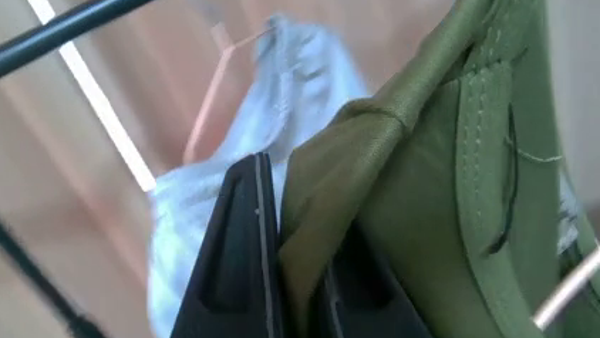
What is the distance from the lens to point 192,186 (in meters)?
0.332

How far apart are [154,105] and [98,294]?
1.238ft

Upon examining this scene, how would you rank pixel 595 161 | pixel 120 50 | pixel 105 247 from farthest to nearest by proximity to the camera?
pixel 595 161 > pixel 105 247 > pixel 120 50

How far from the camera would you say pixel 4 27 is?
1.797 feet

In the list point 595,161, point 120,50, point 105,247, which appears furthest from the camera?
point 595,161

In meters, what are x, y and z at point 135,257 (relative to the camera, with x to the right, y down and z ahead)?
(-0.296, 0.159, 0.789)

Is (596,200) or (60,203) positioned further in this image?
(596,200)

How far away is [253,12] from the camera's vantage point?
0.661 metres

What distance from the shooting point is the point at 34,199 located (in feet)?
2.191

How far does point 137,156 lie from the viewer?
0.668 meters

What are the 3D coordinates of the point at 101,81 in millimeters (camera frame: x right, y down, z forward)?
(-270, -120, 598)

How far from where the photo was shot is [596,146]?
3.314 feet

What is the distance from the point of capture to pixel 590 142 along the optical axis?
39.34 inches

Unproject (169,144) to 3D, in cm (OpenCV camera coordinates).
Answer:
(-20.2, -3.9, 69.1)

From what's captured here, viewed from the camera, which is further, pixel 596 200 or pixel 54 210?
pixel 596 200

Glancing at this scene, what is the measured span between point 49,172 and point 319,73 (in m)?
0.453

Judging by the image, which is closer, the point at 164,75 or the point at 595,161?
the point at 164,75

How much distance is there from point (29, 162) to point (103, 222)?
0.155 metres

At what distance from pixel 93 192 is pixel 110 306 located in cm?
24.1

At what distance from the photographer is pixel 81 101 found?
605 millimetres

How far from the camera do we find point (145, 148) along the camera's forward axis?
26.35 inches

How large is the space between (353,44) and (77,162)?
0.467 metres

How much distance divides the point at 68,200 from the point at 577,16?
2.993ft
